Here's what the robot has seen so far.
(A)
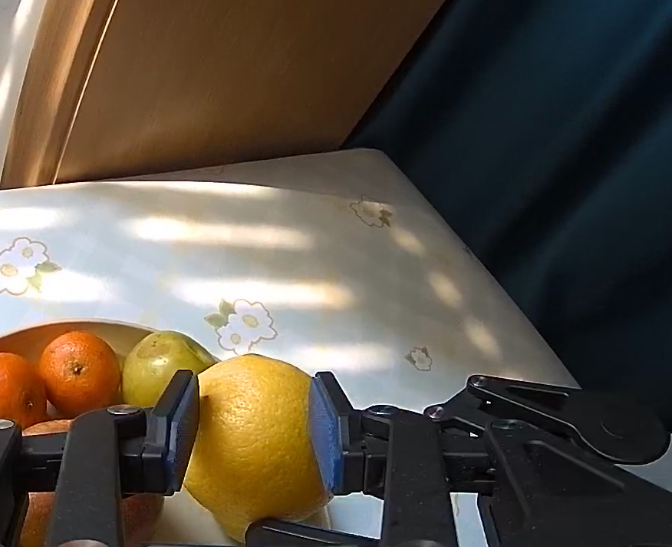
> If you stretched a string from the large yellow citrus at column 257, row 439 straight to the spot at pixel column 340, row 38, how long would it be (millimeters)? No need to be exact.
Approx. 361 mm
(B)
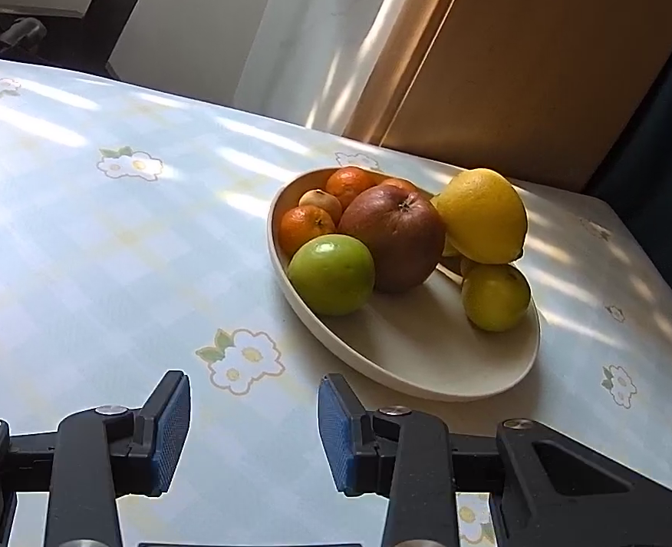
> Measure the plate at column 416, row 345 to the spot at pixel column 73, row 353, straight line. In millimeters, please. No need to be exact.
Approx. 199 mm
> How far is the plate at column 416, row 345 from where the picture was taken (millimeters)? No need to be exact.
Approx. 349 mm
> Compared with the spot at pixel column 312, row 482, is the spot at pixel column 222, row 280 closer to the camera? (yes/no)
No
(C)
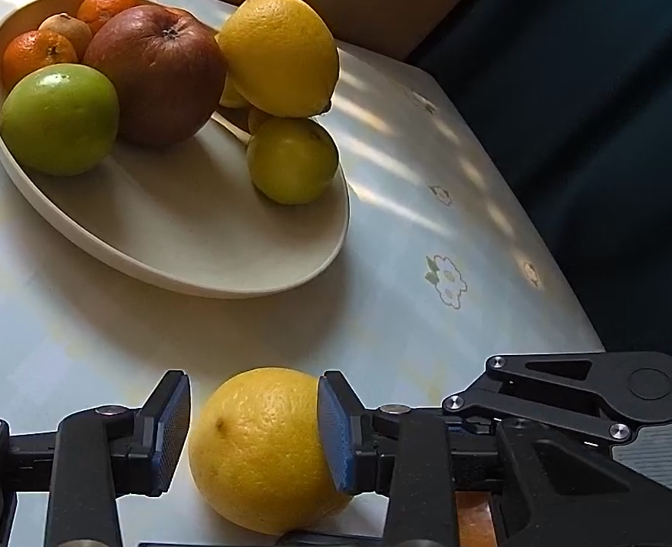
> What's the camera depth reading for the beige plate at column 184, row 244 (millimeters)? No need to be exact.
Approx. 245 mm
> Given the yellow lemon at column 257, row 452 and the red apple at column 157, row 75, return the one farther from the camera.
The red apple
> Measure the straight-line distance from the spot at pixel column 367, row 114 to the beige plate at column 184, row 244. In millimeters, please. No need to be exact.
Approx. 258 mm
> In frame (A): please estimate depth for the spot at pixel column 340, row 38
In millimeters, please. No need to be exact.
Approx. 430 mm
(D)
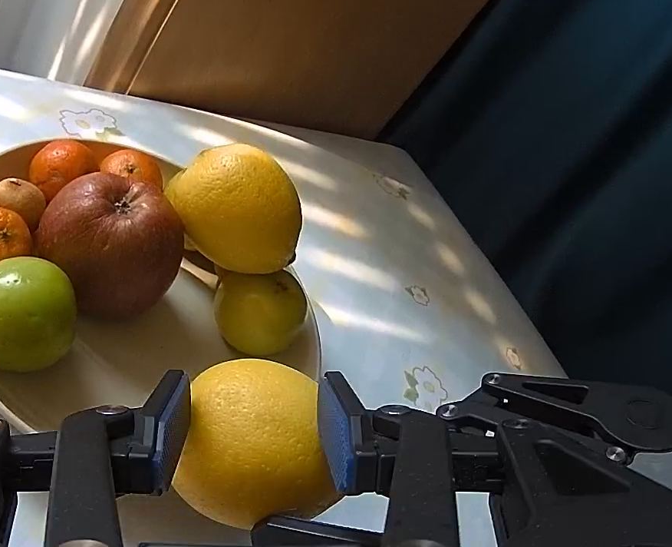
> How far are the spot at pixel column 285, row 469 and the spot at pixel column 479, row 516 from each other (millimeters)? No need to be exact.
Approx. 233 mm
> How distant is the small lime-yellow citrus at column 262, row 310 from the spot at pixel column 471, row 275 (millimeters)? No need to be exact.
Approx. 319 mm
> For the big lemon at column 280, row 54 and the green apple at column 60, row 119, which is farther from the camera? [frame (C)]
The big lemon
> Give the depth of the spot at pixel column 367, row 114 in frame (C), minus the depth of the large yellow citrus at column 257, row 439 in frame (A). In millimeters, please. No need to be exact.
302 mm
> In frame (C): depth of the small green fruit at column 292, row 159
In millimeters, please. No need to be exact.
Approx. 280 mm
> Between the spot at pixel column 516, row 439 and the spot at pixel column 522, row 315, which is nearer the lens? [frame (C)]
The spot at pixel column 516, row 439
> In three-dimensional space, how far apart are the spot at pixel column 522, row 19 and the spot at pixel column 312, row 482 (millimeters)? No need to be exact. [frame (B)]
Approx. 466 mm
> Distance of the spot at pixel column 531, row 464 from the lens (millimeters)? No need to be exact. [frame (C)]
Approx. 85 mm
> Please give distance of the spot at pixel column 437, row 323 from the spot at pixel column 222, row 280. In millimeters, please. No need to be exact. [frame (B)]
Approx. 143 mm
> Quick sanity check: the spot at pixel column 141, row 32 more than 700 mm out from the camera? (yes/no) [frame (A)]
No
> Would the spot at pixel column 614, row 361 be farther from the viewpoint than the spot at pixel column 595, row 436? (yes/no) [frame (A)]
Yes
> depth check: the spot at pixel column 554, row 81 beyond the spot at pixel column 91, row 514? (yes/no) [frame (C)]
Yes
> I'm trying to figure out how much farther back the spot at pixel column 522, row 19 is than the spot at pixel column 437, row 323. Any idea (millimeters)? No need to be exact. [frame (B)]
Approx. 131 mm
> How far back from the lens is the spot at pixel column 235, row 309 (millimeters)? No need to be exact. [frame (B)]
Approx. 316 mm
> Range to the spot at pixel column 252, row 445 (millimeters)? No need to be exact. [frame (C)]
Approx. 152 mm
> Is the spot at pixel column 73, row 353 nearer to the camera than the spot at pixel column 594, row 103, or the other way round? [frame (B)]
The spot at pixel column 73, row 353
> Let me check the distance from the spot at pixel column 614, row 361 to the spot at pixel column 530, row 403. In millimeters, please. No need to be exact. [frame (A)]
Approx. 427 mm
